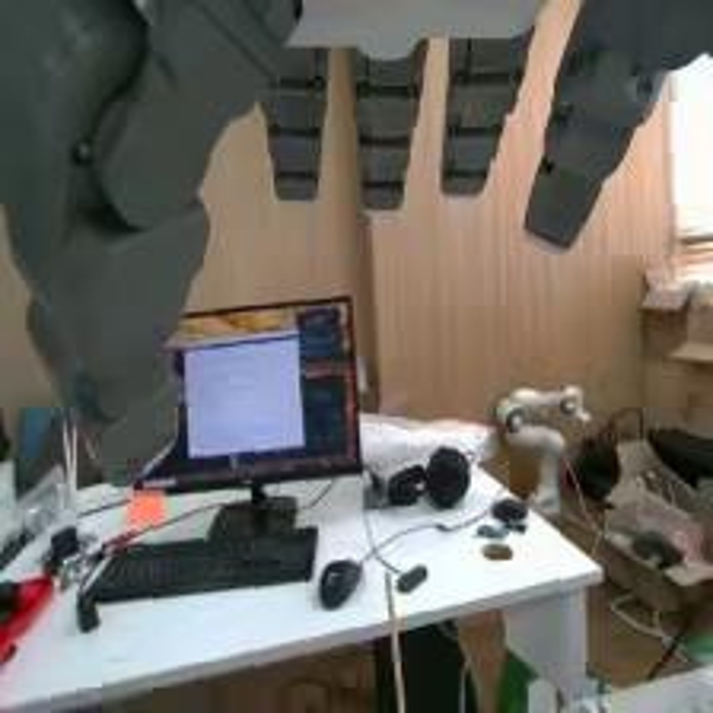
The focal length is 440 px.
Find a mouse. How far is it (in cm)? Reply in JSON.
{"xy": [338, 580], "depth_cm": 75.1}
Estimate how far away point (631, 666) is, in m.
1.579
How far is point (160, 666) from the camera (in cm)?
64.9
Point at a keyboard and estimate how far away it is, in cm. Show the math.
Location: (284, 558)
Opposite edges: (104, 575), (314, 555)
Size in the image = sqrt((314 - 104)**2 + (575 - 555)**2) = 211 px
Real size ~ 41.9 cm
Depth = focal length * real size / size in the image = 440 * 41.9 / 211 = 87.4 cm
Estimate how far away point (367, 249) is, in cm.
270.2
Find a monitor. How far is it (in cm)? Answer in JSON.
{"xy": [268, 396], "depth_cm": 102.0}
